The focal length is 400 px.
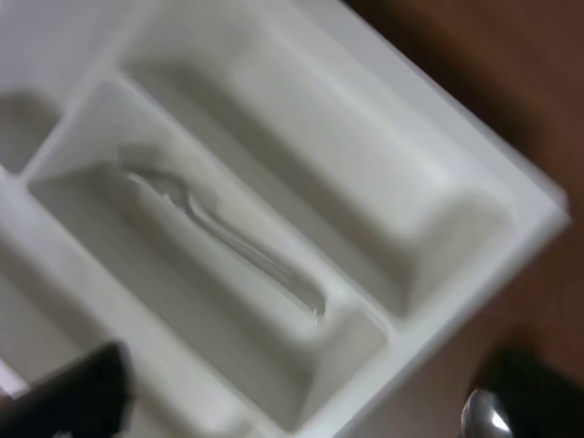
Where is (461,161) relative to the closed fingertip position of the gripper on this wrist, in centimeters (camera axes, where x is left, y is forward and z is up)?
(-9.4, 12.8, 6.8)

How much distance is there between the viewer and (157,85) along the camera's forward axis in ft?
0.87

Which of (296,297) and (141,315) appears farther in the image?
(296,297)

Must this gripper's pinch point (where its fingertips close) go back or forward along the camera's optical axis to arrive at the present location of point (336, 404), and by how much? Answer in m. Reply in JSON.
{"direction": "forward", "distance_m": 0.147}

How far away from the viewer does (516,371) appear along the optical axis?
81 mm

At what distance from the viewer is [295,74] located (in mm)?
281

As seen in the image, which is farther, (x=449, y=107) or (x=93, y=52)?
(x=93, y=52)

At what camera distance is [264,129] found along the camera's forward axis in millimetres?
284

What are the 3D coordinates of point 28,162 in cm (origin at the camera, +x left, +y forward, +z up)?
(17.9, 27.5, 3.9)

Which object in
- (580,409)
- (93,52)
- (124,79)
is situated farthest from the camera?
(93,52)

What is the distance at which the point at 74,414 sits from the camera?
0.246ft

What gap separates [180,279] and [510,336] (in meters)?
0.24

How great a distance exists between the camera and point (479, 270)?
22.3 cm

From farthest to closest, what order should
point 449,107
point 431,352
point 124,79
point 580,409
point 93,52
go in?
point 93,52, point 431,352, point 124,79, point 449,107, point 580,409

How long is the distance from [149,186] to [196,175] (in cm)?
3.7

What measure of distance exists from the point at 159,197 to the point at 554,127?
28.3cm

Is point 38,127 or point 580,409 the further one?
point 38,127

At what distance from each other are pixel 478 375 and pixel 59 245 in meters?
0.33

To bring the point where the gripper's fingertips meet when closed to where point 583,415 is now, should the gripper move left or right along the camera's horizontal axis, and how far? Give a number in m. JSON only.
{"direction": "right", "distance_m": 0.043}

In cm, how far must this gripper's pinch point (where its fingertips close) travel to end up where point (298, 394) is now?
20.3

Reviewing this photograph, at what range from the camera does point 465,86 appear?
266mm

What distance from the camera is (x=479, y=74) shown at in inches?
10.39

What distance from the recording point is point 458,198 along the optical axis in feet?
0.87

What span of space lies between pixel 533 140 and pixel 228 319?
0.25 m

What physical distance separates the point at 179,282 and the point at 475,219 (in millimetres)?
212

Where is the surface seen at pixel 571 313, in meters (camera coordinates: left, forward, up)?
(-0.193, 0.263, -0.065)

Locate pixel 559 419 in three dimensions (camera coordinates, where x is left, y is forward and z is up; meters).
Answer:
(-0.047, 0.067, -0.035)
